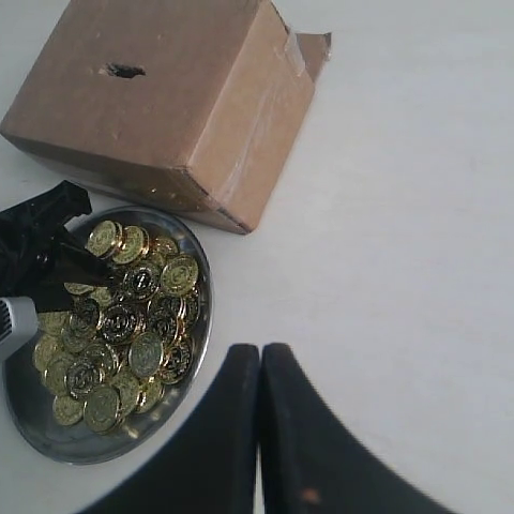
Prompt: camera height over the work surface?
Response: It's 34.5 cm up.

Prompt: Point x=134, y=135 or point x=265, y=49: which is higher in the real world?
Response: It's point x=134, y=135.

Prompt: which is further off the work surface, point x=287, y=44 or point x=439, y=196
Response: Point x=287, y=44 is higher.

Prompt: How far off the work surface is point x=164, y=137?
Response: It's 11.1 cm up.

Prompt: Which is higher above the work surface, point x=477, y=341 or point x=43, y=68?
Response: It's point x=43, y=68.

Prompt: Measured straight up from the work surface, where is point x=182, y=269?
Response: It's 1.9 cm up.

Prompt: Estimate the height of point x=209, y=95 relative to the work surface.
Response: It's 11.0 cm up.

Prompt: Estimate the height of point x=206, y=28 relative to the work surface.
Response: It's 11.0 cm up.

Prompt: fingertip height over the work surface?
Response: The drop is 23.3 cm.

